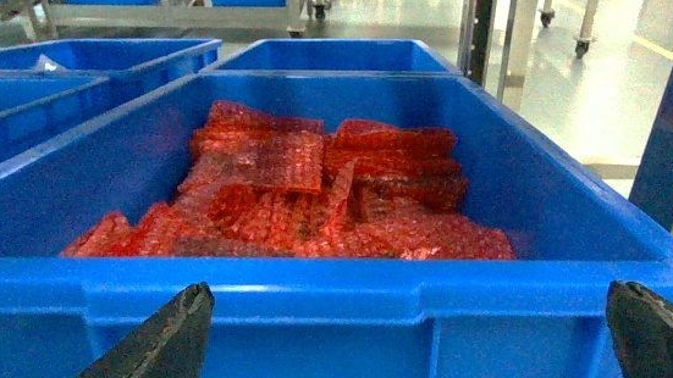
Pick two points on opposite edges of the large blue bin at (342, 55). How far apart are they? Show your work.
Real span: about 34.4 cm
Endpoints: (235, 54), (441, 57)
Span in the image = sqrt((441 - 235)^2 + (57 - 54)^2) = 206 px
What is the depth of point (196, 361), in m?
0.093
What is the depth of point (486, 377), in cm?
21.0
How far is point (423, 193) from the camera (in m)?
0.517
